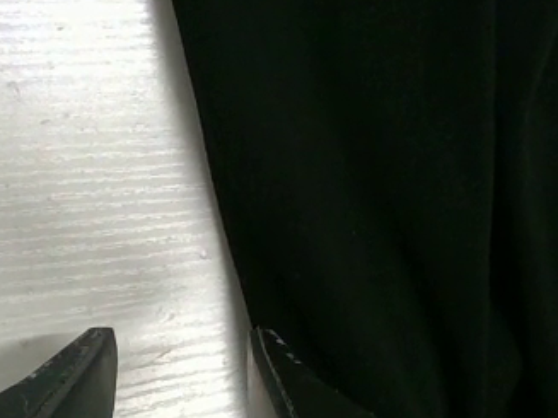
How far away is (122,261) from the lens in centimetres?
16.4

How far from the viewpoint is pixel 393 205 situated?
19.9 cm

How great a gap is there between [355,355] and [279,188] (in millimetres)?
54

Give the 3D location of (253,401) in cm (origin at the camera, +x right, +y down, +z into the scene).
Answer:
(-0.5, 4.0, 13.5)

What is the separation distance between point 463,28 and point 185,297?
0.372ft

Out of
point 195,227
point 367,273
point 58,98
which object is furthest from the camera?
point 367,273

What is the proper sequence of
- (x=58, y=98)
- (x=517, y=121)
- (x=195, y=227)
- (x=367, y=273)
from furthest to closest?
(x=517, y=121)
(x=367, y=273)
(x=195, y=227)
(x=58, y=98)

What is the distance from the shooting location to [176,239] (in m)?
0.17

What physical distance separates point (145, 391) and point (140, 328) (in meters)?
0.02

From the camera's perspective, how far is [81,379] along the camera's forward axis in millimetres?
108

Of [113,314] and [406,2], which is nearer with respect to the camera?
[113,314]

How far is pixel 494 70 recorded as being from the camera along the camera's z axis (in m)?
0.21

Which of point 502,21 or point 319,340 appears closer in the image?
point 319,340

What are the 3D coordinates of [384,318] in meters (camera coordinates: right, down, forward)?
(0.031, 0.033, 0.200)

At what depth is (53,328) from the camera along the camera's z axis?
0.510 ft

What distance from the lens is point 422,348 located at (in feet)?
0.70

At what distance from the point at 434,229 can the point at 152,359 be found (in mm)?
91

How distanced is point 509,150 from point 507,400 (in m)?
0.09

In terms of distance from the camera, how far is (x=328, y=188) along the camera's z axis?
7.42 inches

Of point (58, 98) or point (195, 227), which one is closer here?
point (58, 98)

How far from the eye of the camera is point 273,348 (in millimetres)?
125

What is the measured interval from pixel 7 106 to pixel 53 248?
0.112 feet

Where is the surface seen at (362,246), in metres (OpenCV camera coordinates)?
(0.024, 0.011, 0.195)
